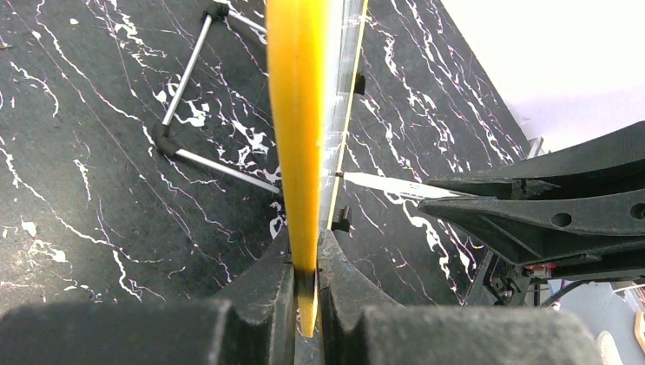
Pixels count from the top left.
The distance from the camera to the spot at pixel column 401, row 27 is 53 centimetres.
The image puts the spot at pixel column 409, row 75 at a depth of 50 centimetres.
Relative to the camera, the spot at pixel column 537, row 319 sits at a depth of 3 centimetres.
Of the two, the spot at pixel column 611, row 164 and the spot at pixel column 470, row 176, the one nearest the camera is the spot at pixel column 611, row 164.
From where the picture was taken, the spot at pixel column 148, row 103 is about 27 centimetres away.
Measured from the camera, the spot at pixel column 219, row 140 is 29 centimetres away.
